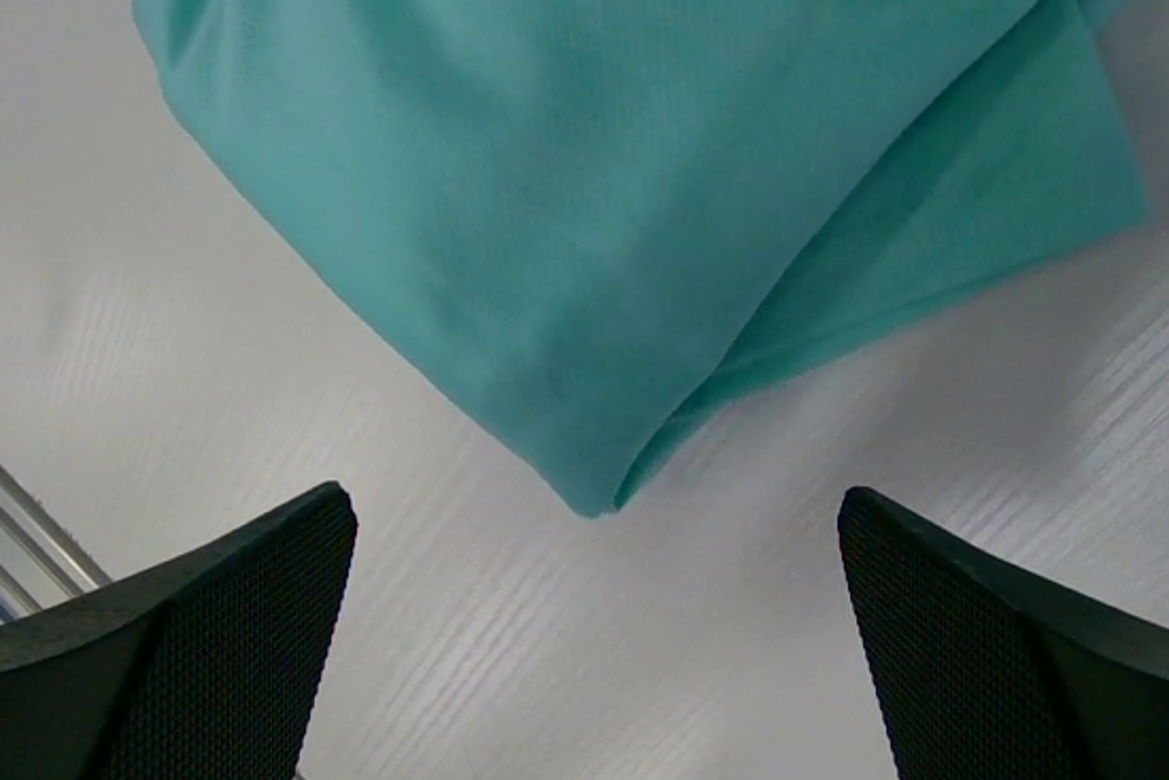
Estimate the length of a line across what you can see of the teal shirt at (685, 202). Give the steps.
Actual size ≈ 18.7 cm
Edges: (253, 202), (1144, 202)
Size in the image = 1144 − 253 = 891 px
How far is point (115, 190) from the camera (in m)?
0.259
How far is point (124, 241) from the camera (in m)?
0.264
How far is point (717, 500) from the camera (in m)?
0.207
